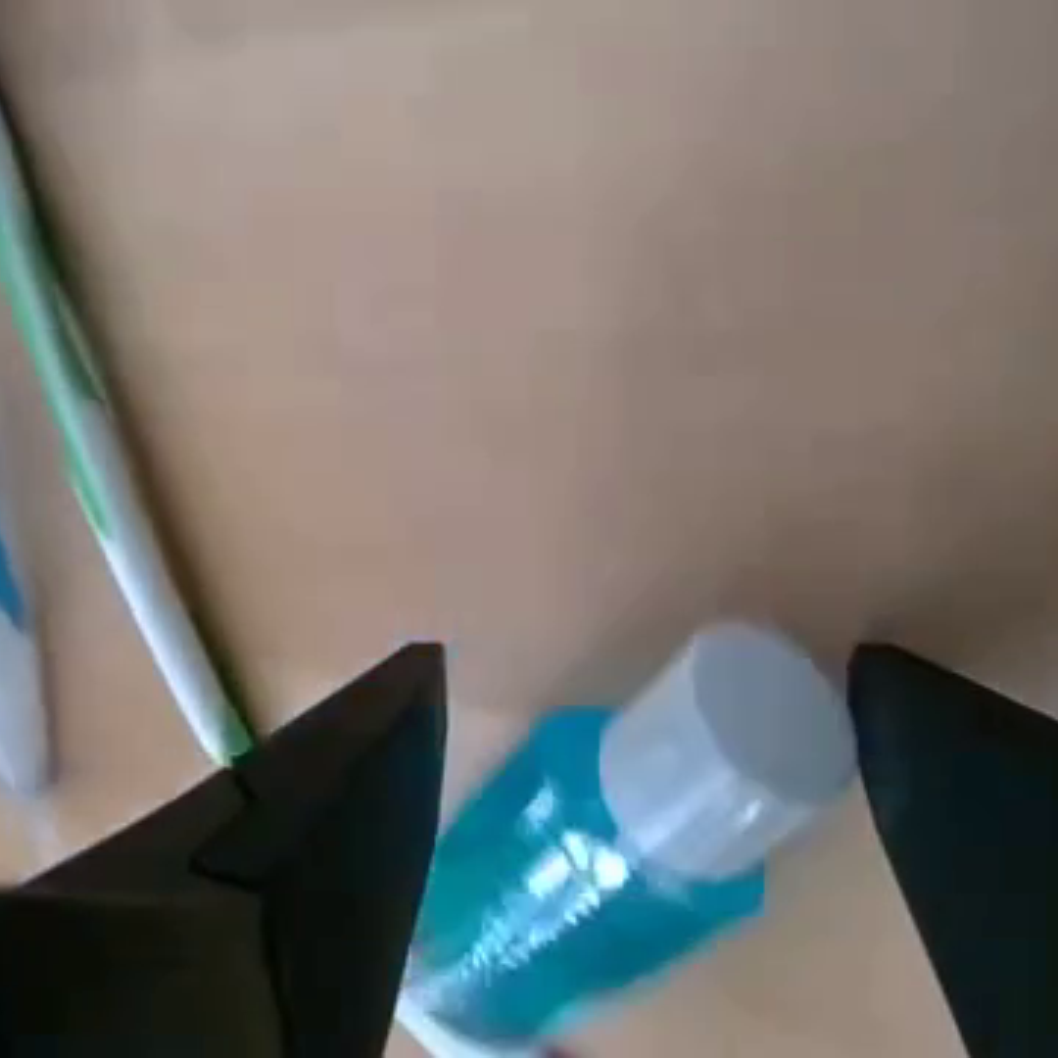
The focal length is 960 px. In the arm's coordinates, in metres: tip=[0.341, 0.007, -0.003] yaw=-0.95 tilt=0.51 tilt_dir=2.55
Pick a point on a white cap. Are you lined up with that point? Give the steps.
White cap: at (730, 745)
Going straight down, the gripper lands at: (662, 683)
Error right in the image ≈ 0.012 m
Error up in the image ≈ 0.004 m
Image right, in the arm's axes = (cos(yaw), sin(yaw)) = (cos(-0.95), sin(-0.95)) = (0.582, -0.813)
Image up, in the arm's axes = (-sin(yaw), cos(yaw)) = (0.813, 0.582)
Move = error right · image right + error up · image up = 0.012 · (0.582, -0.813) + 0.004 · (0.813, 0.582) = (0.010, -0.007) m
Goal = tip + move = (0.341, 0.007) + (0.010, -0.007) = (0.351, 0.000) m
Length of the move = √(0.010² + (-0.007)²) = 0.012 m
Lined up (within 0.02 m)? 0.012 < 0.02, so yes
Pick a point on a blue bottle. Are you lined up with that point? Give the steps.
Blue bottle: at (598, 862)
Going straight down, the gripper lands at: (662, 683)
Error right in the image ≈ -0.001 m
Error up in the image ≈ -0.017 m
Image right, in the arm's axes = (cos(yaw), sin(yaw)) = (cos(-0.95), sin(-0.95)) = (0.582, -0.813)
Image up, in the arm's axes = (-sin(yaw), cos(yaw)) = (0.813, 0.582)
Move = error right · image right + error up · image up = -0.001 · (0.582, -0.813) + (-0.017) · (0.813, 0.582) = (-0.014, -0.009) m
Goal = tip + move = (0.341, 0.007) + (-0.014, -0.009) = (0.327, -0.002) m
Length of the move = √((-0.014)² + (-0.009)²) = 0.017 m
Lined up (within 0.02 m)? 0.017 < 0.02, so yes
